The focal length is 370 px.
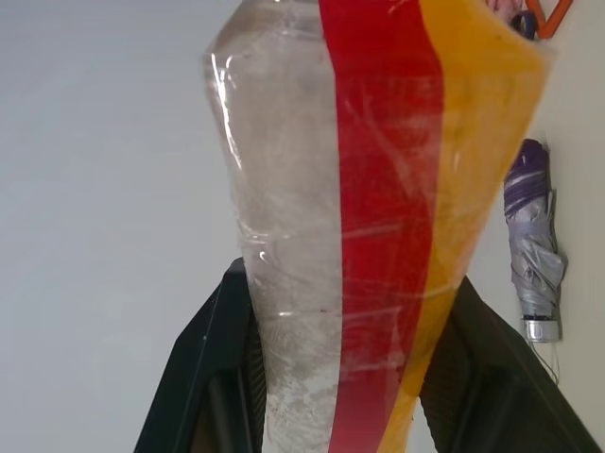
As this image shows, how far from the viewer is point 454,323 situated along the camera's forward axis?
0.06 metres

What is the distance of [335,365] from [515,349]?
1.23 inches

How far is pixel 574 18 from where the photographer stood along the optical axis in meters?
0.39

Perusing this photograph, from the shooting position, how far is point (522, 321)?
1.365 feet

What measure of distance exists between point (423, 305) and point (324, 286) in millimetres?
17

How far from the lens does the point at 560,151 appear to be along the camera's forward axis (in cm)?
40.8

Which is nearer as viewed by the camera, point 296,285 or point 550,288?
point 296,285

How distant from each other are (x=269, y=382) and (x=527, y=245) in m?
0.42

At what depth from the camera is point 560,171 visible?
40.8 centimetres

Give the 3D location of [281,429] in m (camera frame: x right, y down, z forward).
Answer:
(-0.005, 0.044, 0.082)

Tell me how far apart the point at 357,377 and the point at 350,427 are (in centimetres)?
1.6

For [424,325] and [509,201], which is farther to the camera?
[509,201]

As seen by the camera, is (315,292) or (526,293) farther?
(526,293)

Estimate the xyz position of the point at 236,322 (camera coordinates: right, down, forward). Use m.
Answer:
(-0.011, 0.016, 0.065)

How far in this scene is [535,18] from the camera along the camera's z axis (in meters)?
0.45

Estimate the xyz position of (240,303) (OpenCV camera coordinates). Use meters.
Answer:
(-0.011, 0.014, 0.068)

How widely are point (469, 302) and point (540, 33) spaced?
20.42 inches

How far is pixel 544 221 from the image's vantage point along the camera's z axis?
0.41 m

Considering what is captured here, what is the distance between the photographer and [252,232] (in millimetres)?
63

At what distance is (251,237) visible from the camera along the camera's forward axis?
63 mm
